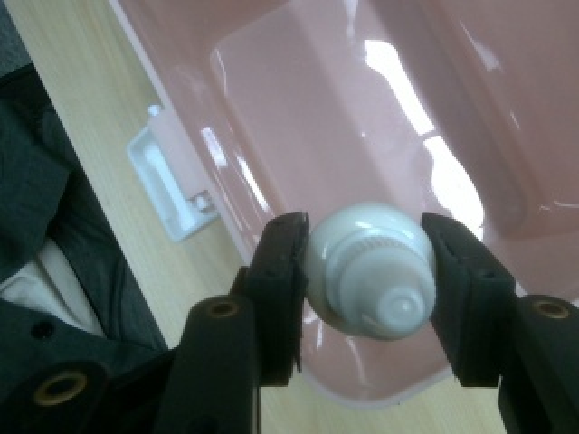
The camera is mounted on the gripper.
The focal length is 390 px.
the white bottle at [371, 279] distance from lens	6.7cm
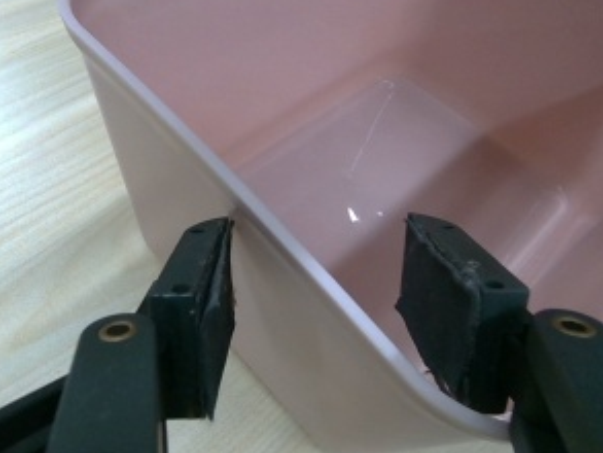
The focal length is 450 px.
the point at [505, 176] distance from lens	26.8cm
